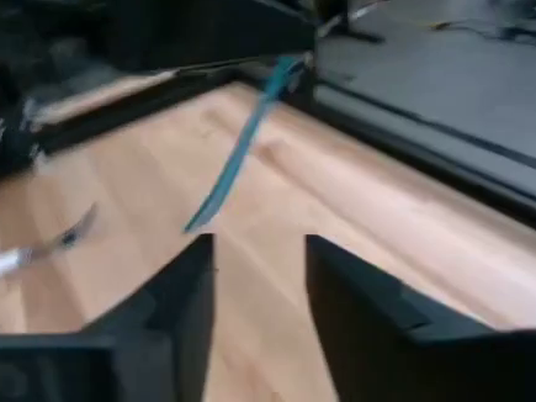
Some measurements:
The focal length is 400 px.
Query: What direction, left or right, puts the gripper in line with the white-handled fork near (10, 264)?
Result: left
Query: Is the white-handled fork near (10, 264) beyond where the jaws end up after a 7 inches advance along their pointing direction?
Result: yes
